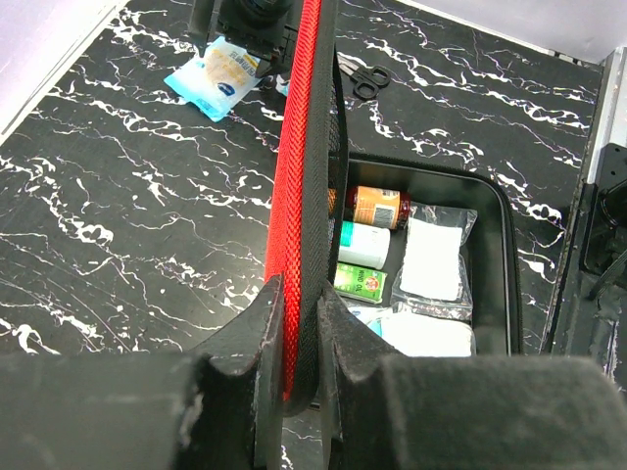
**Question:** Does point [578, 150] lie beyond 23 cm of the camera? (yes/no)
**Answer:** Yes.

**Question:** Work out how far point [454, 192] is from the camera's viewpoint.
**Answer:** About 43.1 cm.

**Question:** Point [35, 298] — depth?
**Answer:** About 42.1 cm.

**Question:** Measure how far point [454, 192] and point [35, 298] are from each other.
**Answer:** About 48.1 cm.

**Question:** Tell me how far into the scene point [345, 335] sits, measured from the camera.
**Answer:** About 8.8 cm.

